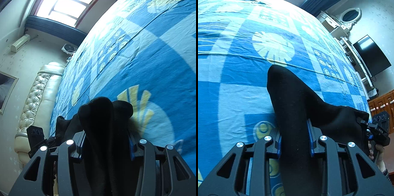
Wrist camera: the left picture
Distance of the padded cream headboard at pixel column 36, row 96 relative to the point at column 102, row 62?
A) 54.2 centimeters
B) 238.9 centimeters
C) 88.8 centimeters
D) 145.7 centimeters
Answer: D
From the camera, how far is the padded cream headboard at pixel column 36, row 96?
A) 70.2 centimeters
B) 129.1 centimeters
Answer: B
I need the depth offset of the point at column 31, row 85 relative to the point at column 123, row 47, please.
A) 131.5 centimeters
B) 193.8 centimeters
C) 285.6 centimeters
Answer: A
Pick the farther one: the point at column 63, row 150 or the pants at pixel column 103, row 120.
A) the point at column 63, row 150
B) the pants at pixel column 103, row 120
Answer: B
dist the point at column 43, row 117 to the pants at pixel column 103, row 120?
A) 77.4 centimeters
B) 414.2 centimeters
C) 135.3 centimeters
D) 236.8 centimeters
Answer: C
